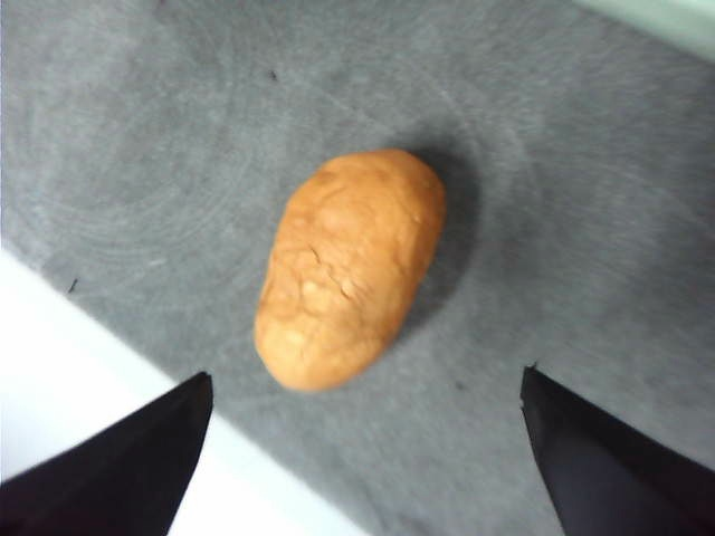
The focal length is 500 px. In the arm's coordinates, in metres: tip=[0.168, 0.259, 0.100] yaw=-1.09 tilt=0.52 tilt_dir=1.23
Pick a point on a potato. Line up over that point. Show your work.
Potato: pixel (349, 269)
Going straight down, the gripper lands at: (440, 343)
Gap right in the image ≈ -0.019 m
Gap up in the image ≈ 0.029 m
Image right, in the arm's axes = (cos(yaw), sin(yaw)) = (cos(-1.09), sin(-1.09)) = (0.462, -0.887)
Image up, in the arm's axes = (-sin(yaw), cos(yaw)) = (0.887, 0.462)
Move = gap right * image right + gap up * image up = -0.019 * (0.462, -0.887) + 0.029 * (0.887, 0.462) = (0.017, 0.030) m
Goal = tip + move = (0.168, 0.259) + (0.017, 0.030) = (0.185, 0.289) m
Distance to move = sqrt(0.017^2 + 0.030^2) = 0.034 m
Lined up before moving (within 0.02 m)? 0.034 >= 0.02, so no
